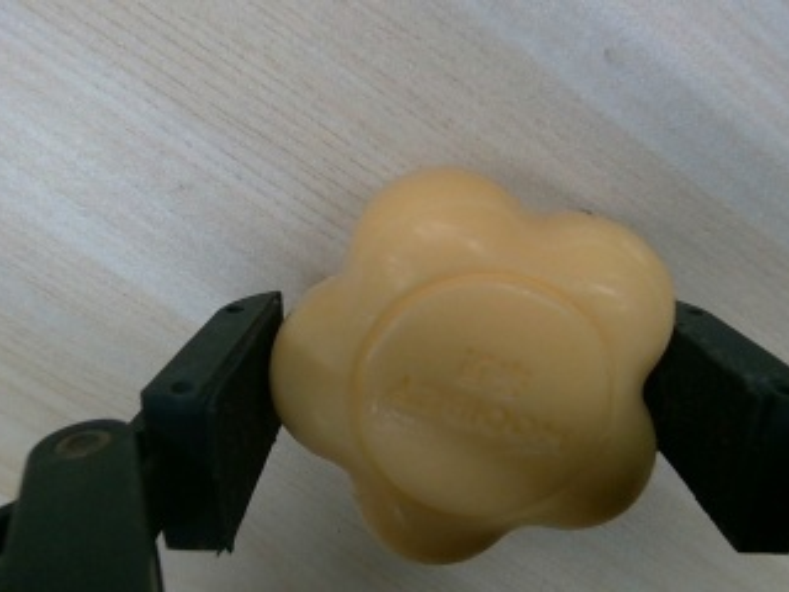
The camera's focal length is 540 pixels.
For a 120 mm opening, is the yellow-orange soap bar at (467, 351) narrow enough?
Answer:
Yes.
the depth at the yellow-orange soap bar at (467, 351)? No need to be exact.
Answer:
The yellow-orange soap bar at (467, 351) sits about 0.07 m away.
